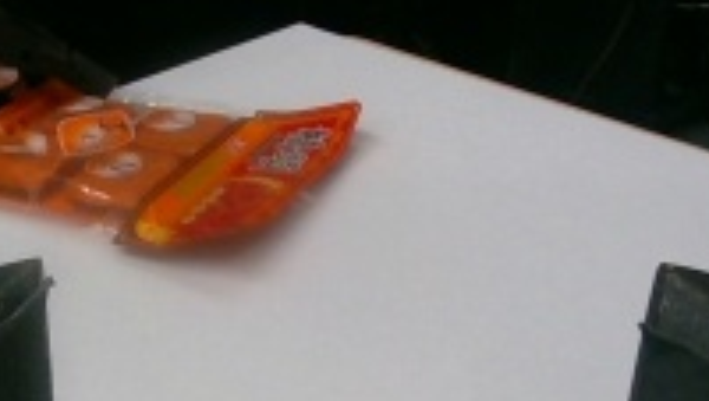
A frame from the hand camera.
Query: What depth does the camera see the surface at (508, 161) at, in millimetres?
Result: About 515 millimetres.
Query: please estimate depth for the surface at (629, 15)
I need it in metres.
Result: Roughly 1.603 metres.
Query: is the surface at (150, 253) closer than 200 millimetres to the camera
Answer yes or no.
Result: No
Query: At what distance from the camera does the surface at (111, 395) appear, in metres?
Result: The surface at (111, 395) sits about 0.338 metres away.
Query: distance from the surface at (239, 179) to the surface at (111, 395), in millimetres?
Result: It comes to 183 millimetres.
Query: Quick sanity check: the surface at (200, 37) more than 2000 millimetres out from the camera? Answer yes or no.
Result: No
